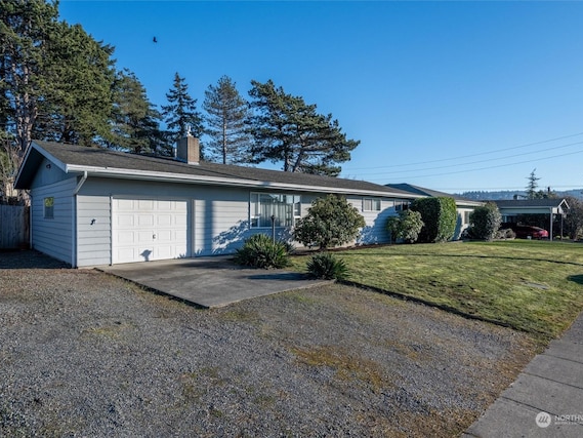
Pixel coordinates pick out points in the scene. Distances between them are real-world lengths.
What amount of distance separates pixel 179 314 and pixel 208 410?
8.75ft

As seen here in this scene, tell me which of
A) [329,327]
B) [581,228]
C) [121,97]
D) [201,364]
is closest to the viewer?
[201,364]

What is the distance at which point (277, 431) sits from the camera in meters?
2.65

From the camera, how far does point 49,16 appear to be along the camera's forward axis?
17751 mm

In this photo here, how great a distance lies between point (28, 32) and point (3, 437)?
2168 cm

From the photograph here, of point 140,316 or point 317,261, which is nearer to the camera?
point 140,316

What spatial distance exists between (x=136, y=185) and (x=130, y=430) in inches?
330

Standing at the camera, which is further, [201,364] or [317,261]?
[317,261]

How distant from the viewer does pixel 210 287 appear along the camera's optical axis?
696 cm

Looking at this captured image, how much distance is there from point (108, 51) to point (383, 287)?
26353mm

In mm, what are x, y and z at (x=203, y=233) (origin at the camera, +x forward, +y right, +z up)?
(11394, -2829, -459)

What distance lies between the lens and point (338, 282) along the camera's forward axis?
804cm

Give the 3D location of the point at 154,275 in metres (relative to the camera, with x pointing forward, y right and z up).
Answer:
(8.04, -3.12, -1.28)

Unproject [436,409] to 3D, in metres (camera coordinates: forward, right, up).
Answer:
(3.18, 1.28, -1.68)

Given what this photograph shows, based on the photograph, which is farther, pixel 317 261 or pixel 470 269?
pixel 470 269

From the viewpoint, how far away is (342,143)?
30.6 meters

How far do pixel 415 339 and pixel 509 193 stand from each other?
83.6 meters

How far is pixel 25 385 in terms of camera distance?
10.0ft

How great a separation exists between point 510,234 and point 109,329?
28.5 meters

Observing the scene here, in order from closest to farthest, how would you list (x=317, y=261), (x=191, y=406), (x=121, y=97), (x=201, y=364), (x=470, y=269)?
(x=191, y=406) → (x=201, y=364) → (x=317, y=261) → (x=470, y=269) → (x=121, y=97)

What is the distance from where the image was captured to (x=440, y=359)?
433 cm

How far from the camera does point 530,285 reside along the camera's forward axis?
28.3 ft

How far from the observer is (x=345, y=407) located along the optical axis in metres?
3.06
